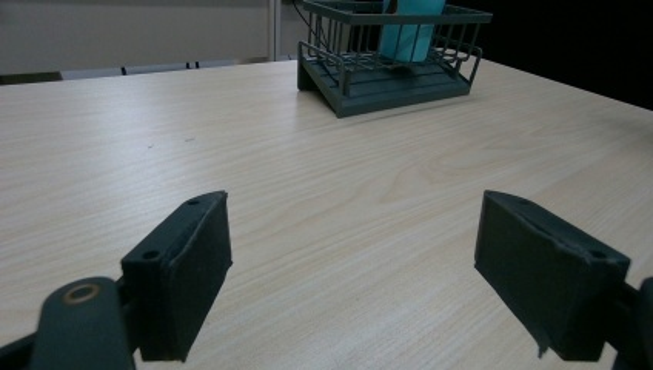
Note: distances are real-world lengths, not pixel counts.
line length the point at [293, 185] to the point at [419, 185] = 0.10 m
the point at [401, 67] vs the point at [70, 244] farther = the point at [401, 67]
the point at [182, 182]–the point at [128, 25] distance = 1.44 m
range to the point at [467, 233] = 0.23 m
